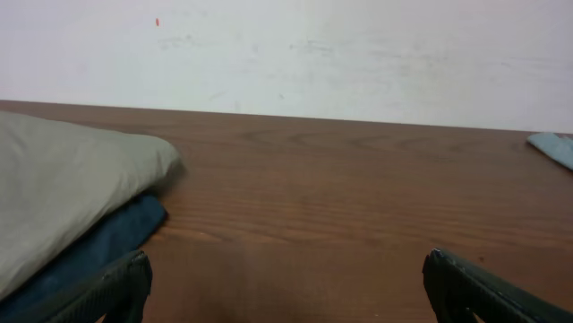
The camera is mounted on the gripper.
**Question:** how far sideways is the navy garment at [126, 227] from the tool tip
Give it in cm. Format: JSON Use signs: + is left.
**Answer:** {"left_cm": 16.0}

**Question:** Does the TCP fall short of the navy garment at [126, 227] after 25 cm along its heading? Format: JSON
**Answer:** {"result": false}

